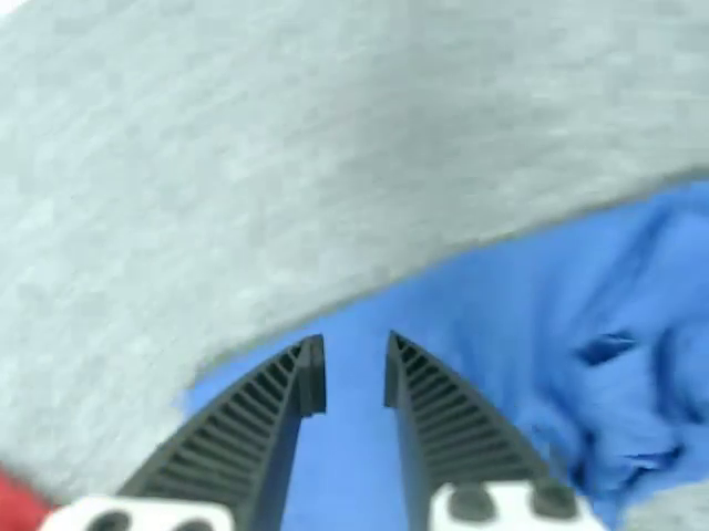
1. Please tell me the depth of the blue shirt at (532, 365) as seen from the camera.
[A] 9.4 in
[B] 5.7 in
A
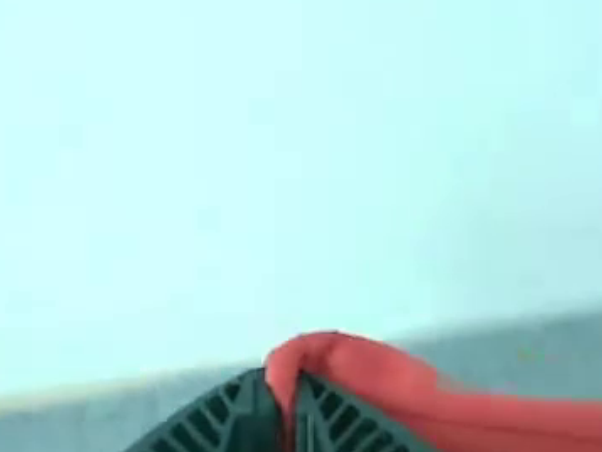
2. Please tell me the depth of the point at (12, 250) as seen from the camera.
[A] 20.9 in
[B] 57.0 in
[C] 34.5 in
A
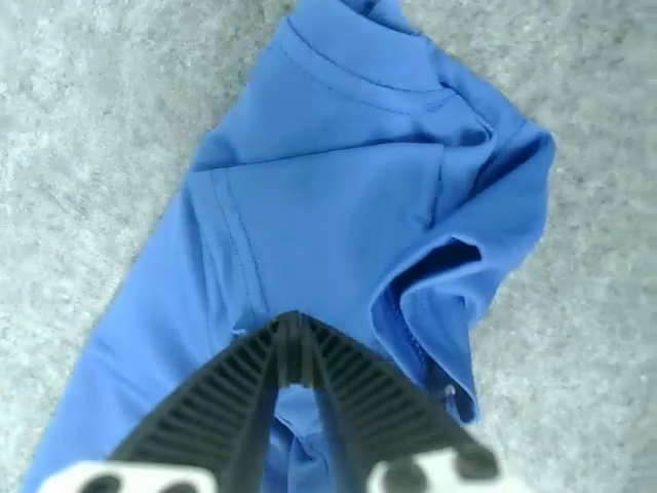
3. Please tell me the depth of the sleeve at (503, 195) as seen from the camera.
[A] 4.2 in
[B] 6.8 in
B
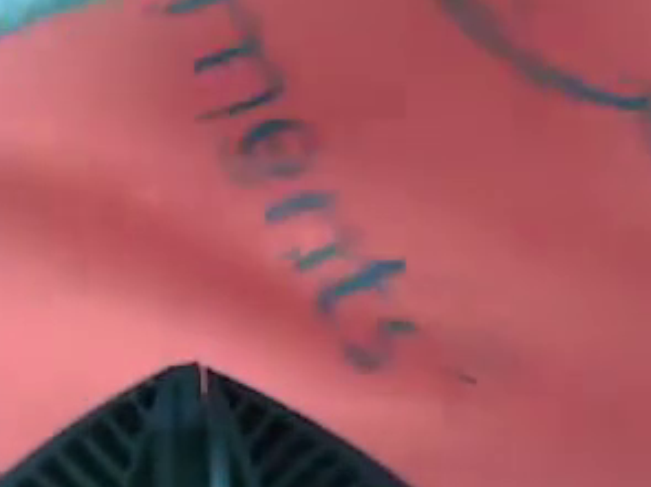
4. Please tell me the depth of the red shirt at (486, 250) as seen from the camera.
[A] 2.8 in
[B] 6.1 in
B
